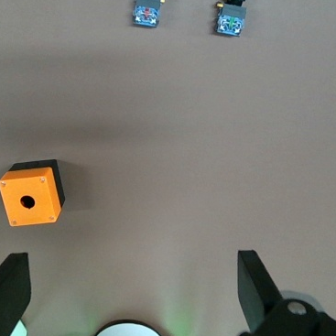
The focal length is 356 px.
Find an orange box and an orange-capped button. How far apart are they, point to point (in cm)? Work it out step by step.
Orange box: pixel (29, 192), depth ≈ 51.6 cm
Orange-capped button: pixel (234, 3), depth ≈ 47.9 cm
Difference across the image ≈ 39.2 cm
Depth difference = 51.6 − 47.9 = 3.7 cm
Straight-line distance = √(difference across the image² + depth difference²) = √(39.2² + 3.7²) = 39.4 cm
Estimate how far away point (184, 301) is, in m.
0.663
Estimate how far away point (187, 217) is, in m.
0.604
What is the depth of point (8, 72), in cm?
52.2
